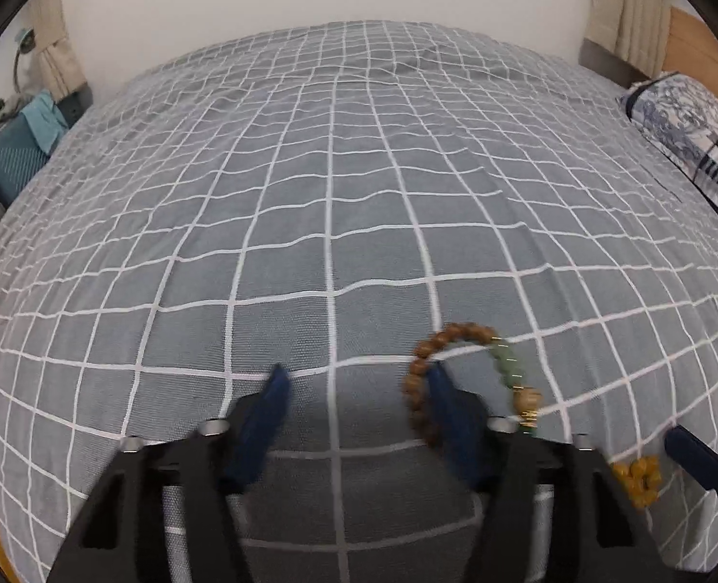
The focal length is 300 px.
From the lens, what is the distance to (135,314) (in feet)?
0.435

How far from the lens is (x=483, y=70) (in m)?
0.440

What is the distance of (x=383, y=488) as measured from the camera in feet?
0.286

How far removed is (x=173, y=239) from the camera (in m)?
0.172

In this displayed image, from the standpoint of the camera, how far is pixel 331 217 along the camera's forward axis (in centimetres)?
17.4

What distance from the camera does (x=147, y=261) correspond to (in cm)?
16.0

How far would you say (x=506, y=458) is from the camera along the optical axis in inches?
2.37

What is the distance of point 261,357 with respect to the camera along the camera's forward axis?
11.8 centimetres

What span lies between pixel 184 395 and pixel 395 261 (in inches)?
4.66

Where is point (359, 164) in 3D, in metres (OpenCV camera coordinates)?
(0.000, -0.099, 0.217)

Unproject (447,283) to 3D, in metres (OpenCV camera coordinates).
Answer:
(0.043, -0.004, 0.139)

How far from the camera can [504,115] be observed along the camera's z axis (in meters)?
0.318

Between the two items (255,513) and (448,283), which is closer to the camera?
(255,513)

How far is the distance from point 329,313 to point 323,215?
7.1 cm

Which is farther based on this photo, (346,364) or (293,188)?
(293,188)

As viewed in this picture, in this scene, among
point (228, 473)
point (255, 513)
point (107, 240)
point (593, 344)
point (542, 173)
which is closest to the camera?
point (228, 473)

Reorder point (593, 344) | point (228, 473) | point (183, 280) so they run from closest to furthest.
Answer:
point (228, 473) → point (593, 344) → point (183, 280)

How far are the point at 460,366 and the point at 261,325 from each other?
89 millimetres

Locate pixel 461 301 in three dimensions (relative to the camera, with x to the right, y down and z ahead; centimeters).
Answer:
(4.8, 0.4, 13.3)

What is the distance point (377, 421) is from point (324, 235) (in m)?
0.104

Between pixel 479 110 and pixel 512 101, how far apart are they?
0.372ft

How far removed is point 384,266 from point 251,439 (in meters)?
0.102

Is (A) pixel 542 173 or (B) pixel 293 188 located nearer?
(B) pixel 293 188
